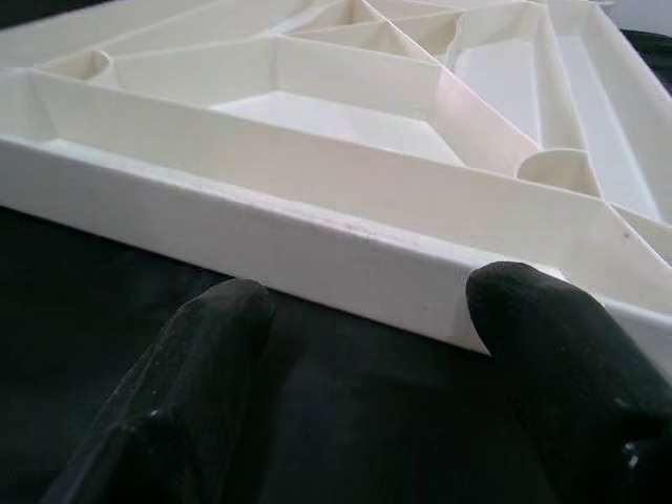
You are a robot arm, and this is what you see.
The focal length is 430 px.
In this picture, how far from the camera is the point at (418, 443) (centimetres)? It's roughly 10.0 centimetres from the lens.
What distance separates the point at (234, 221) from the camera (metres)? Somewhere near 0.113 metres.
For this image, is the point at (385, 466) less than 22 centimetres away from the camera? Yes.
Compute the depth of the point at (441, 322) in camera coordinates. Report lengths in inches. Maybe 4.5 inches.
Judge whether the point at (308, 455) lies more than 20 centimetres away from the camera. No.
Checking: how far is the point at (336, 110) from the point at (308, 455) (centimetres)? Close to 15.5 centimetres.
